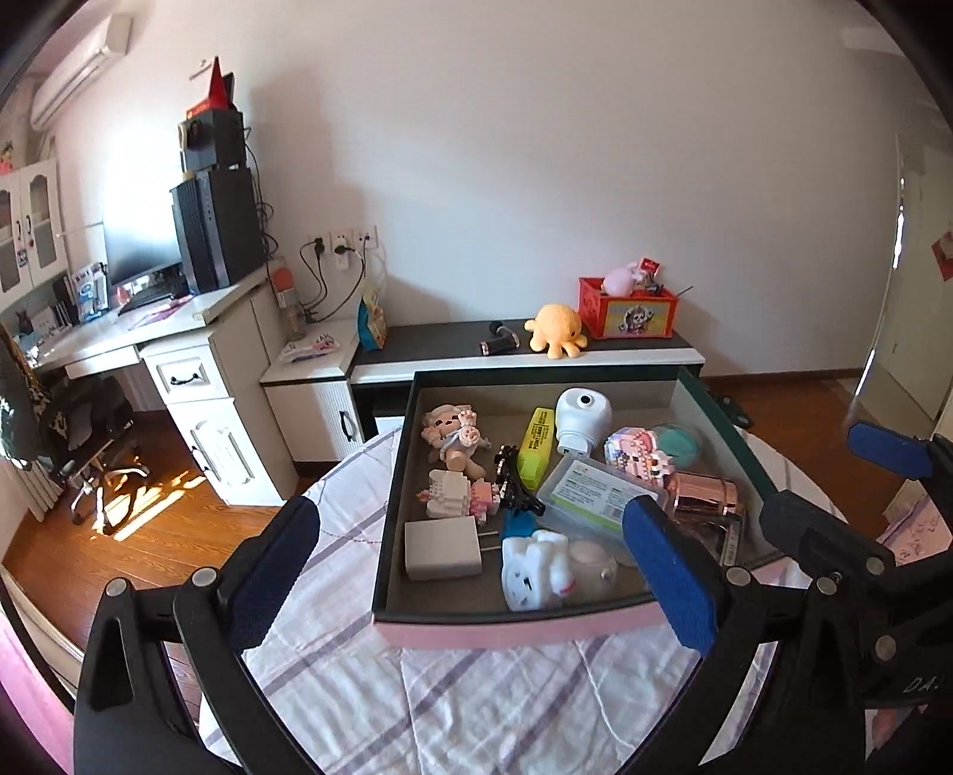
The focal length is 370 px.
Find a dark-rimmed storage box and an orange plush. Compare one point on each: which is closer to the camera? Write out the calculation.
Dark-rimmed storage box: at (663, 386), depth ~ 35.5 cm
Orange plush: at (557, 326), depth ~ 109.6 cm
Compare the depths: 35.5 < 109.6
Answer: dark-rimmed storage box
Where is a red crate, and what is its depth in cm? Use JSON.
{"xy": [640, 316], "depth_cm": 117.2}
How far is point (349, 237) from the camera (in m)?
1.17
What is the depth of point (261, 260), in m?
1.07
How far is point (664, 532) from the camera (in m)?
0.09
